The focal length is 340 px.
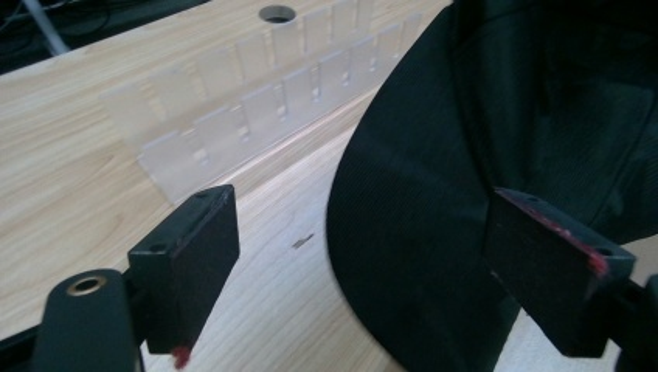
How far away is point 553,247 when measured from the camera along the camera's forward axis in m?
0.072

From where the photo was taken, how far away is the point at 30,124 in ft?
1.008

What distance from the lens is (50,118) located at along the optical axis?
12.62 inches

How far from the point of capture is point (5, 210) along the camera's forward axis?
0.794 ft

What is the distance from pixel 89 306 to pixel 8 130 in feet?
1.138

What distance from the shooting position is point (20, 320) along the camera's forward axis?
19.7cm

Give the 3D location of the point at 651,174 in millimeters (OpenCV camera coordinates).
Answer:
(191, -7, 199)

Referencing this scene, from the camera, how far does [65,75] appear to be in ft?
1.209

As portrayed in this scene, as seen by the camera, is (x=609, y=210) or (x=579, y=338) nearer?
(x=579, y=338)

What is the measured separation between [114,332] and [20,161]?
32.1 cm

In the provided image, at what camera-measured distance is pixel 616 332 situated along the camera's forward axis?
0.063 m

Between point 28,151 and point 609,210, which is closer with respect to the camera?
point 609,210

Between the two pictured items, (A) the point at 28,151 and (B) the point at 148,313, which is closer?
(B) the point at 148,313

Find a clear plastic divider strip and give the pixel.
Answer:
[256,109]

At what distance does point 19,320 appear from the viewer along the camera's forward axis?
19.6 cm

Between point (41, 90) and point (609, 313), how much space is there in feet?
1.517

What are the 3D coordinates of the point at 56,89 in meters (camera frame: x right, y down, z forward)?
(-0.287, -0.102, 0.351)

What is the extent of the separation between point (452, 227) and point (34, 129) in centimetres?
37.6
